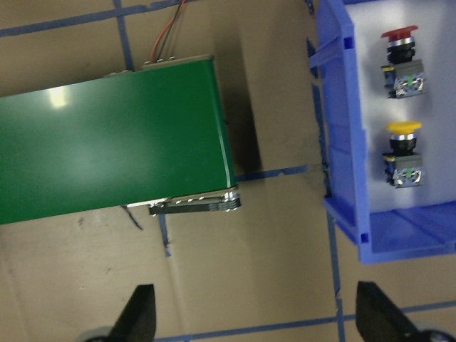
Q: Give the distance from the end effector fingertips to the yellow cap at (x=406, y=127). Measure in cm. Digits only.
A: 31.6
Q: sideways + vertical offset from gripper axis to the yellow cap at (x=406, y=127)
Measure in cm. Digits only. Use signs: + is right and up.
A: (19.2, 8.5)
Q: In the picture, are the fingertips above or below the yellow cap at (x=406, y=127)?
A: below
